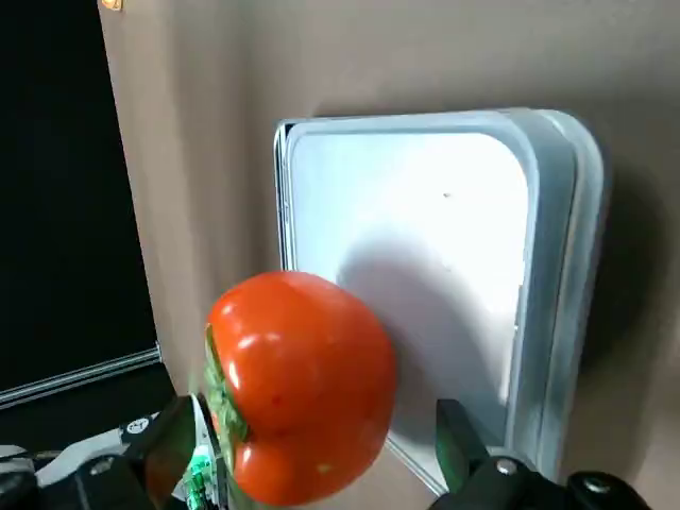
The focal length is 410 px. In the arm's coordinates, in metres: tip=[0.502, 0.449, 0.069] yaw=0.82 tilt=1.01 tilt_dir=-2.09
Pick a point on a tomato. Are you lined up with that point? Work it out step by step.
Tomato: at (301, 384)
Spot straight below the gripper: (318, 400)
Error right in the picture ≈ 0.010 m (measured parallel to the ground, though from here the point appears left of the landing spot)
Error up in the picture ≈ 0.017 m
Picture right, in the arm's axes = (cos(yaw), sin(yaw)) = (cos(0.82), sin(0.82)) = (0.682, 0.731)
Picture up, in the arm's axes = (-sin(yaw), cos(yaw)) = (-0.731, 0.682)
Move = error right × picture right + error up × picture up = 0.010 × (0.682, 0.731) + 0.017 × (-0.731, 0.682) = (-0.006, 0.019) m
New position = tip + move = (0.502, 0.449) + (-0.006, 0.019) = (0.496, 0.468) m
Length of the move = √((-0.006)² + 0.019²) = 0.01992 m
Lined up (within 0.02 m)? 0.01992 < 0.02, so yes
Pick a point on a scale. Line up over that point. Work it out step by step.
Scale: at (426, 214)
Spot straight below the gripper: (318, 400)
Error right in the picture ≈ 0.014 m
Error up in the picture ≈ 0.070 m
Picture right, in the arm's axes = (cos(yaw), sin(yaw)) = (cos(0.82), sin(0.82)) = (0.682, 0.731)
Picture up, in the arm's axes = (-sin(yaw), cos(yaw)) = (-0.731, 0.682)
Move = error right × picture right + error up × picture up = 0.014 × (0.682, 0.731) + 0.070 × (-0.731, 0.682) = (-0.042, 0.058) m
New position = tip + move = (0.502, 0.449) + (-0.042, 0.058) = (0.460, 0.507) m
Length of the move = √((-0.042)² + 0.058²) = 0.072 m
Lined up before the move (within 0.02 m)? 0.072 ≥ 0.02, so no
